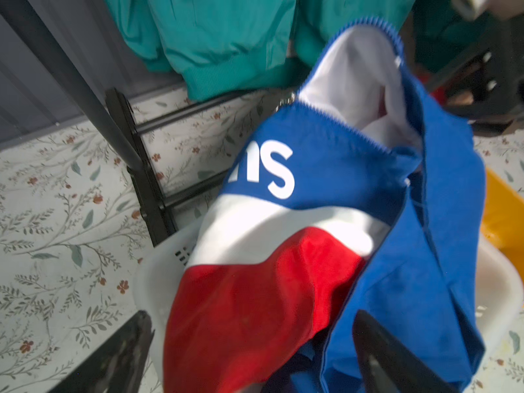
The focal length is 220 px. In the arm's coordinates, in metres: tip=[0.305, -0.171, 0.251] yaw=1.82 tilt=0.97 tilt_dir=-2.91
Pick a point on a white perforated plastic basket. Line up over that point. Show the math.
White perforated plastic basket: at (159, 273)
Going straight down, the gripper lands at: (244, 323)
Error right in the image ≈ -0.093 m
Error up in the image ≈ 0.043 m
Image right, in the arm's axes = (cos(yaw), sin(yaw)) = (cos(1.82), sin(1.82)) = (-0.247, 0.969)
Image up, in the arm's axes = (-sin(yaw), cos(yaw)) = (-0.969, -0.247)
Move = error right × image right + error up × image up = -0.093 × (-0.247, 0.969) + 0.043 × (-0.969, -0.247) = (-0.019, -0.101) m
Target = tip + move = (0.305, -0.171) + (-0.019, -0.101) = (0.286, -0.272) m
Distance to move = √((-0.019)² + (-0.101)²) = 0.103 m
Lined up already (within 0.02 m)? 0.103 ≥ 0.02, so no
